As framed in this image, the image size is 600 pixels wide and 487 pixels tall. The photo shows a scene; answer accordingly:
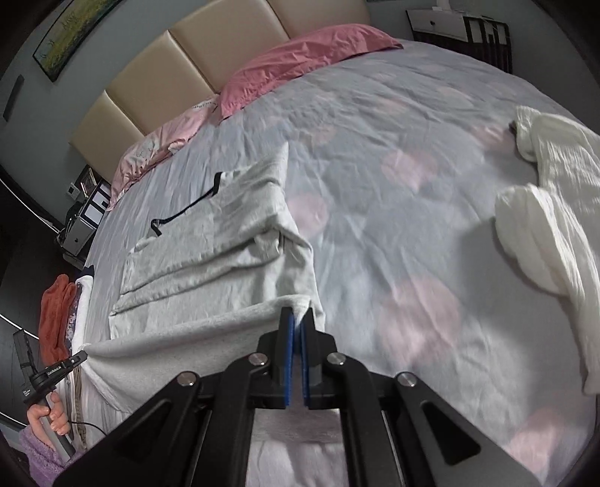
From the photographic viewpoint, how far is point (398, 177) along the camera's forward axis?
0.240 m

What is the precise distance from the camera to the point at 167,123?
892mm

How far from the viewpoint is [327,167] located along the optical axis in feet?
0.993

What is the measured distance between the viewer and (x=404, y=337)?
158 millimetres

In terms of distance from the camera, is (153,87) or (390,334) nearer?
(390,334)

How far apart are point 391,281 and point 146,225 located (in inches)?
23.09

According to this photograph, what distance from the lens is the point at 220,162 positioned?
18.47 inches

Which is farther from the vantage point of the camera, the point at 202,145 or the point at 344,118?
the point at 202,145

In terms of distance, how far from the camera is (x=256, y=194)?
0.953 ft

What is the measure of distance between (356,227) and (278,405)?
19.7cm

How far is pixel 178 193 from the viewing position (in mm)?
497

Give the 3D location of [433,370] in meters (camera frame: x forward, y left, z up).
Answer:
(0.134, -0.103, -0.089)

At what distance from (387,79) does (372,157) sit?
0.310 m

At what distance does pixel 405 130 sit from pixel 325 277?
0.250 meters

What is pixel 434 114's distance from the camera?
27.2 centimetres

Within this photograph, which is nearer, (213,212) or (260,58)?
(213,212)

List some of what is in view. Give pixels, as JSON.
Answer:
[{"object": "crumpled white garment", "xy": [555, 232]}]

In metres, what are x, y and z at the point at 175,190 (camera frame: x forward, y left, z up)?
(0.517, 0.313, 0.158)
